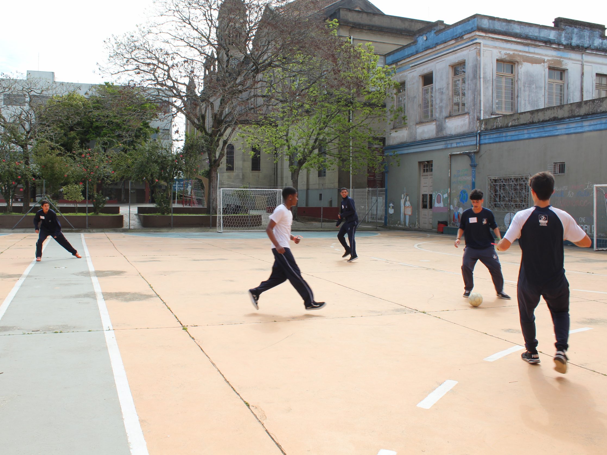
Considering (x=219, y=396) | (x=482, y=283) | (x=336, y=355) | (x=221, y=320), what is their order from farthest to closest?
(x=482, y=283) → (x=221, y=320) → (x=336, y=355) → (x=219, y=396)

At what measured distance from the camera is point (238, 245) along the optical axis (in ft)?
58.4

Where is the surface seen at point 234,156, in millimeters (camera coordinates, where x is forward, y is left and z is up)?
(45299, 5967, 6137)

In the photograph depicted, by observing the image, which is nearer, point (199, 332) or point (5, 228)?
point (199, 332)

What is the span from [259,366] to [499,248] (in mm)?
2491

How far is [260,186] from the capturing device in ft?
149

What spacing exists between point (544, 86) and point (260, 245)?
630 inches

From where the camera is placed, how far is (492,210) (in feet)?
75.5

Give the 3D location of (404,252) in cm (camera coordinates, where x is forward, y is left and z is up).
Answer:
(1605, -305, -75)

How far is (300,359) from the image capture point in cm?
505

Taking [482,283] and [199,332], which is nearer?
[199,332]

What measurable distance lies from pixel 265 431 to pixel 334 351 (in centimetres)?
195

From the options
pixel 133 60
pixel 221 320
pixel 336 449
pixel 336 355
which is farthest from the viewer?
pixel 133 60

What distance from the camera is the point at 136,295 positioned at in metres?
8.05

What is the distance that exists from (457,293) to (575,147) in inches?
532

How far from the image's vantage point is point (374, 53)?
3341cm

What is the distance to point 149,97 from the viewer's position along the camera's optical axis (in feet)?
79.0

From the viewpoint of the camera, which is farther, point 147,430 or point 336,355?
point 336,355

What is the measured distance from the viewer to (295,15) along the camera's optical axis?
2398cm

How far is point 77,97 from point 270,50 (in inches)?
1221

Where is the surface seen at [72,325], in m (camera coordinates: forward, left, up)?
(6.08, 2.69, -1.14)

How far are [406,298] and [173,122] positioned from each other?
20446mm

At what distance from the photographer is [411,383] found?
14.6ft
